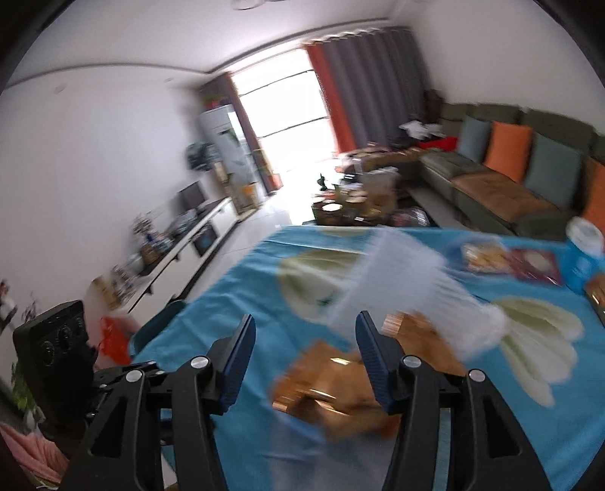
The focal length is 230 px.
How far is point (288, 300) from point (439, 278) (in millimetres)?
183

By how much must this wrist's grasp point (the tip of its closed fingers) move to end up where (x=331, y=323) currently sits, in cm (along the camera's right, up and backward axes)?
(2.1, -1.5, -5.8)

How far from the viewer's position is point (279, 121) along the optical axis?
3181mm

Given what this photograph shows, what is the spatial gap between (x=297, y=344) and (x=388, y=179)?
0.958 m

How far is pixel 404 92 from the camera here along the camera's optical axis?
7.921ft

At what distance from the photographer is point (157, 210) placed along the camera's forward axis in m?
1.927

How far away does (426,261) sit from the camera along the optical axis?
188mm

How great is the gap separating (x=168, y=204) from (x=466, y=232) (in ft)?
8.297

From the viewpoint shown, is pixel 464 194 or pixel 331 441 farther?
pixel 464 194

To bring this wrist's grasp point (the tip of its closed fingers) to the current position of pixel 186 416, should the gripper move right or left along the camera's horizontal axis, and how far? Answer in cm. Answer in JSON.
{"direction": "left", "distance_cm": 3.4}

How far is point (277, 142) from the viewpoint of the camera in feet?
11.154

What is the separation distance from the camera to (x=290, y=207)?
108.47 inches

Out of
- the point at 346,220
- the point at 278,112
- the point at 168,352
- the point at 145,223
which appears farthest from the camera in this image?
the point at 278,112

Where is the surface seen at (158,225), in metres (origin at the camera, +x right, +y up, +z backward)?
(-1.421, 0.357, -1.918)

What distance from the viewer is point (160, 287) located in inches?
60.23

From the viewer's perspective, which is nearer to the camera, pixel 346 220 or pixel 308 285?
pixel 308 285

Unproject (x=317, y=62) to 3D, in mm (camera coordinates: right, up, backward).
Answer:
(184, 2781, -2342)

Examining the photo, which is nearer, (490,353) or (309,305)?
(490,353)

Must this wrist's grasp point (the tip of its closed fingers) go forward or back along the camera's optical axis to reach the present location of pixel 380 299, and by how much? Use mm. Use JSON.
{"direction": "forward", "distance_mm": 54}

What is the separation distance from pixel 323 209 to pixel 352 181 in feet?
1.568

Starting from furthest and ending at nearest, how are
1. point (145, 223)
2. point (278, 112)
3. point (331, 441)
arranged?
point (278, 112)
point (145, 223)
point (331, 441)

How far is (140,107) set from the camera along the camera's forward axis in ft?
5.384

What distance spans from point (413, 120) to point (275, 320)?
3.417 metres

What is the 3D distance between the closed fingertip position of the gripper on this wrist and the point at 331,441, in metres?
0.105

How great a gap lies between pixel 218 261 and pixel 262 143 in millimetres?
2219

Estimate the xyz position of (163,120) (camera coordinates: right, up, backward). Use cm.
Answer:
(-168.9, 170.0, -202.6)

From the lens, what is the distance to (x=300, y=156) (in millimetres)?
3525
